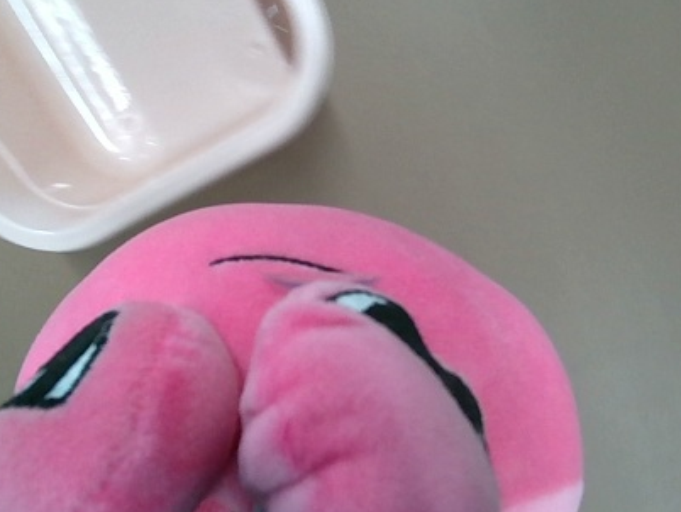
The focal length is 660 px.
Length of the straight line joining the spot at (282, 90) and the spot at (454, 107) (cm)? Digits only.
12.8
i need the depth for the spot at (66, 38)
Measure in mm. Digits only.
489
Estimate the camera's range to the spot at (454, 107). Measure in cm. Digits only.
49.0
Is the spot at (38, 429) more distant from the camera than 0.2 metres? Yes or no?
No.
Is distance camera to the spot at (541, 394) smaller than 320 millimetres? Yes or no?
Yes.
